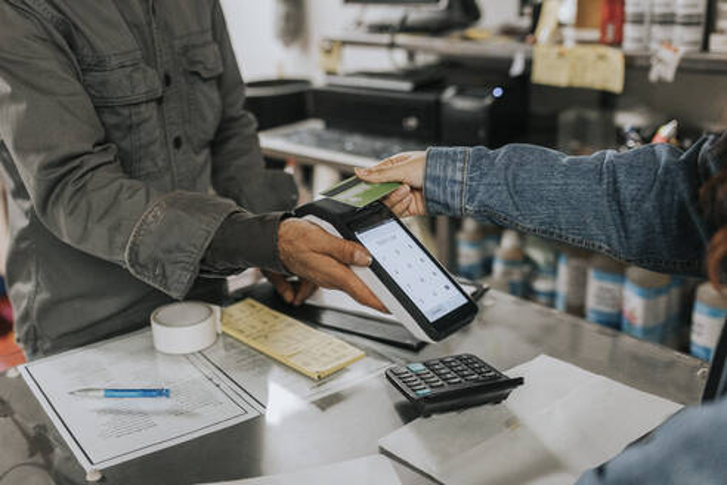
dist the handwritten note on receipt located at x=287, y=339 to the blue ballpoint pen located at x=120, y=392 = 0.8 ft
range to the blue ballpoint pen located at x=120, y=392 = 4.5 ft
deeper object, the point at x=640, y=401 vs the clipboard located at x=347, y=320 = The clipboard located at x=347, y=320
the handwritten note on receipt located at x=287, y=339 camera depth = 4.9 ft
